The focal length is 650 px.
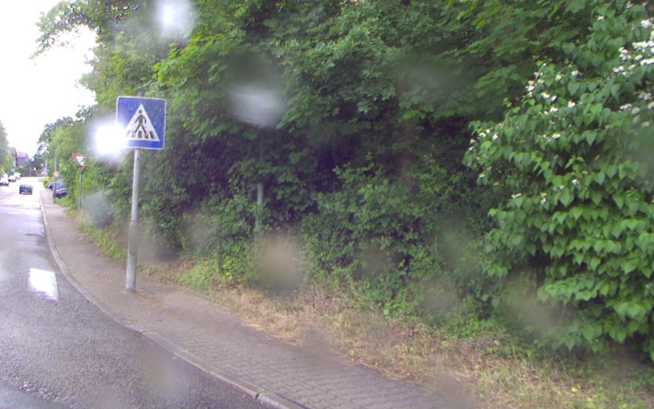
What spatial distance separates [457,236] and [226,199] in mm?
4969

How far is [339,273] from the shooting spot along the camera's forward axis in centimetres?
946

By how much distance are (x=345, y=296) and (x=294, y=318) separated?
97 cm

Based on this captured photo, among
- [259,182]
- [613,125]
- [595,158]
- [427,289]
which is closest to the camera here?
[613,125]

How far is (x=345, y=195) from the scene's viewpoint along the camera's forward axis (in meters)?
9.59

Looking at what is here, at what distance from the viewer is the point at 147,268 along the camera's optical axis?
42.6ft

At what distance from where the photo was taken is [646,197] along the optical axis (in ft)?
20.2

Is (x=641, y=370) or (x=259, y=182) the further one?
(x=259, y=182)

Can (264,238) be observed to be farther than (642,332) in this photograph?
Yes

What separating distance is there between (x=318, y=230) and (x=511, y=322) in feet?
12.4

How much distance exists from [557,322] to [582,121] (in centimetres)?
216

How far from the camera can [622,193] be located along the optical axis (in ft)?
20.3

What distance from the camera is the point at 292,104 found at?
29.6 ft

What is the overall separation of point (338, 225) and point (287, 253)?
1.15 m

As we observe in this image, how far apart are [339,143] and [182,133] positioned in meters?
2.89

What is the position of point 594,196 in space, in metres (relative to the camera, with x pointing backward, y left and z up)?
(-6.28, -2.30, 0.06)

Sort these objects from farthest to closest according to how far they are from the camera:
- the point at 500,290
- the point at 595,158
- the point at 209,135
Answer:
the point at 209,135, the point at 500,290, the point at 595,158

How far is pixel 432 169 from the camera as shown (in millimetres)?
10176

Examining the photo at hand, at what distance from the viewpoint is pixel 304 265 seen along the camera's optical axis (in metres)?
10.3

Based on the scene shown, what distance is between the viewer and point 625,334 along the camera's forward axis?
6363mm

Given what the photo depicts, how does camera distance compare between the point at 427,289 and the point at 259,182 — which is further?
the point at 259,182

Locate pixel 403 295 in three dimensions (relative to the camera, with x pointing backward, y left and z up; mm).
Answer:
(-8632, -944, -1123)

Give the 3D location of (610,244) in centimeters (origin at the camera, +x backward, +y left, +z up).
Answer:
(-603, -234, -33)
